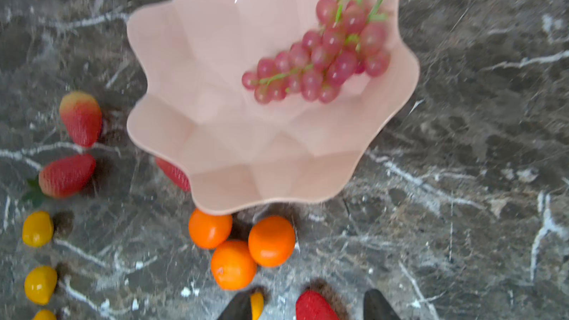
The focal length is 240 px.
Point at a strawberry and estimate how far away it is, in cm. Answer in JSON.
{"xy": [79, 108], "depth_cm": 27.0}
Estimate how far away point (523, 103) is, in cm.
21.8
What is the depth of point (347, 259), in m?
0.229
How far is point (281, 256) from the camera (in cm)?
21.0
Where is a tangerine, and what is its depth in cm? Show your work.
Position in the image: (271, 235)
Edge pixels: (248, 241), (295, 241)
Size in pixels = 295 - 248 = 47 px
Actual size ≈ 4.2 cm
Distance = focal length · actual size / size in pixels = 240 · 4.2 / 47 = 21.4 cm
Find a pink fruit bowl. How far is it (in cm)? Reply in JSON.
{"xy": [252, 153], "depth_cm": 23.8}
